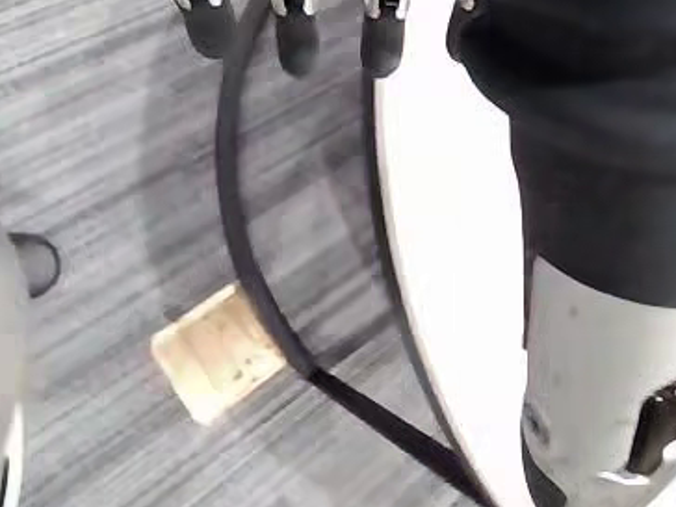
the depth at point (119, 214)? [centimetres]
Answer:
That's 63.2 centimetres.
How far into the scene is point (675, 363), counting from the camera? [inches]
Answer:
Looks like 2.6 inches.
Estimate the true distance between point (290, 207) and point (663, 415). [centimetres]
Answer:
About 64.9 centimetres, straight-line.
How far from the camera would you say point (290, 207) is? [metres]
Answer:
0.709 metres, roughly.
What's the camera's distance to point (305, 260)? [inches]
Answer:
Roughly 28.3 inches.
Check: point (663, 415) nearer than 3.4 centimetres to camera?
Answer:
Nope
